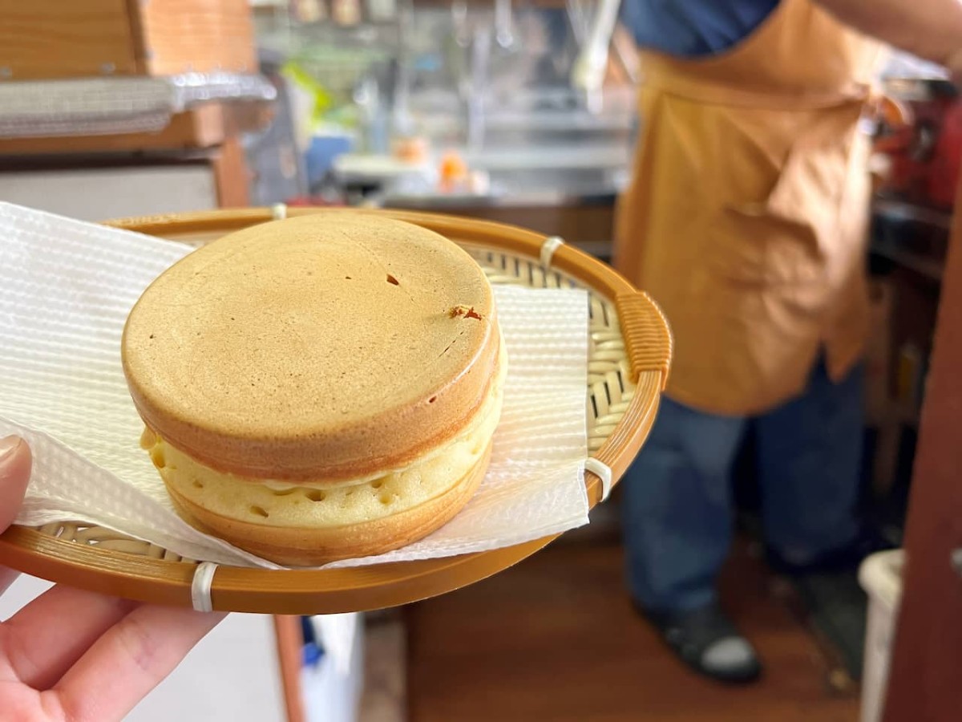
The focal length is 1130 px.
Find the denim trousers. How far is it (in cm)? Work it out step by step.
Position in the image: (704, 489)
Opposite edges: (625, 554), (862, 419)
Size in the image = sqrt((862 - 625)**2 + (554 - 419)**2) = 273 px
True size ~ 50.2 cm
Distance from the camera = focal length * true size / size in the image = 1130 * 50.2 / 273 = 207.8 cm
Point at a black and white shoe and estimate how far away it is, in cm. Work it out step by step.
Position in the image: (709, 644)
Opposite edges: (640, 610), (760, 674)
Size in the image = sqrt((760 - 640)**2 + (674 - 610)**2) = 136 px
True size ~ 24.9 cm
Distance from the camera = focal length * true size / size in the image = 1130 * 24.9 / 136 = 206.9 cm
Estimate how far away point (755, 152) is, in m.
1.773
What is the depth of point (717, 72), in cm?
177.4
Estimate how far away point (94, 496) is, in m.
1.093
